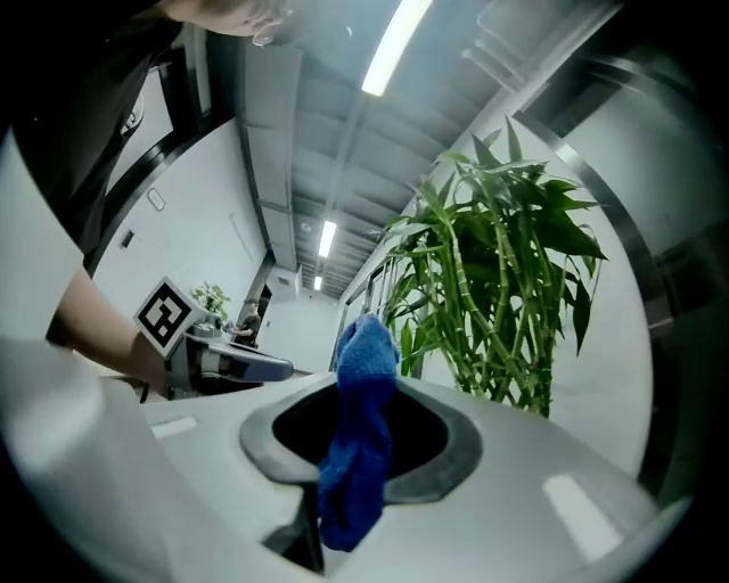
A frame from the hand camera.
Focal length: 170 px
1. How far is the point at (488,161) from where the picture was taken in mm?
326
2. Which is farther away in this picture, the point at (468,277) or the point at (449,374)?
point at (449,374)
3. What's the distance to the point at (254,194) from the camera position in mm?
2583
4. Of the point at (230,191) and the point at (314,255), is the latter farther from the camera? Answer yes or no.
yes
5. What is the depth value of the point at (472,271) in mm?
390
